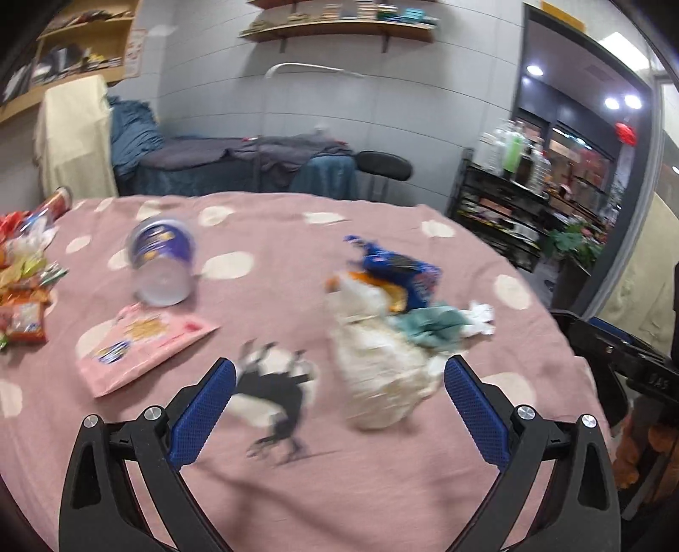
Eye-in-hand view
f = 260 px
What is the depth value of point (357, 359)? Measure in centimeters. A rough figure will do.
about 15 cm

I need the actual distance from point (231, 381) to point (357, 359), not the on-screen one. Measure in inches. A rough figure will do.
about 3 in

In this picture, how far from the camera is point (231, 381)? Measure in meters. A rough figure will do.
about 0.10 m

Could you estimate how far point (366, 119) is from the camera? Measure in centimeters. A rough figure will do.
about 125 cm

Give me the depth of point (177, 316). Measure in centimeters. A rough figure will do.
about 21 cm

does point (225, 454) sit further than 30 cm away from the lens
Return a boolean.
false

